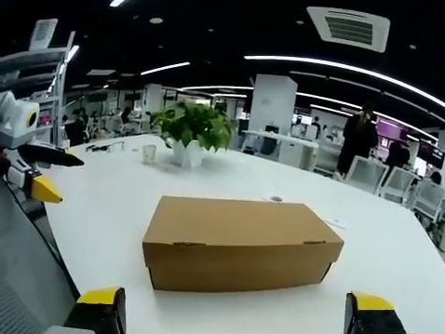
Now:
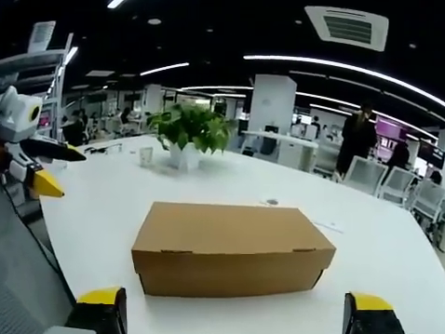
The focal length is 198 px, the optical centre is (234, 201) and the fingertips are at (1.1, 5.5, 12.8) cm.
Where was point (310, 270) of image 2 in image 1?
[319, 263]
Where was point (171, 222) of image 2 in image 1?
[181, 216]
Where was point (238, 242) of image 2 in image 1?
[249, 234]
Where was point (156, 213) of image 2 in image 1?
[165, 207]
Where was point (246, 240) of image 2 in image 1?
[256, 233]
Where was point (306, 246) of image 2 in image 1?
[316, 238]
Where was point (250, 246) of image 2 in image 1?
[261, 238]
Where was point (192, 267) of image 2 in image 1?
[202, 260]
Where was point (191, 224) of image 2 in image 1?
[200, 218]
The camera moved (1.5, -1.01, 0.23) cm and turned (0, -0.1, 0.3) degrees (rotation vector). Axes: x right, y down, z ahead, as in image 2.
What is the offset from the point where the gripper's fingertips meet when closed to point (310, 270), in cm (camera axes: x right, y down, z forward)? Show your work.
Match in image 1: (319, 263)
Lens distortion: noticeable, but triangulation still works here
Corrected for the turn = (319, 263) rotated by (0, 0.1, -0.3) degrees = (320, 263)
Disparity in x = 320 − 310 = 10 px
Pixels from centre = 320 − 234 = 86 px
Depth = (focal length × move right − pixels from centre × move ahead) ÷ disparity = (198 × 1.5 − 86 × 0.23) ÷ 10 = (297 − 19.78) ÷ 10 = 277.22 ÷ 10 = 27.7 cm
Right of the camera ≈ 11.8 cm
Down from the camera ≈ 10.8 cm
From the fingertips = (right, down, depth) − fingertips = (11.8, 10.8, 27.7) − (1.1, 5.5, 12.8) = (10.7, 5.3, 14.9) cm
Between the fingers? no
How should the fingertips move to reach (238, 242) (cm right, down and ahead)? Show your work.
Match in image 1: (249, 234)
Lens distortion: too large to triangulate
Depth by eye ≈ 26.8 cm
Right of the camera ≈ 0.6 cm
Down from the camera ≈ 5.7 cm
From the fingertips = (right, down, depth) − fingertips = (0.6, 5.7, 26.8) − (1.1, 5.5, 12.8) = (-0.5, 0.2, 14.0) cm
Between the fingers? no
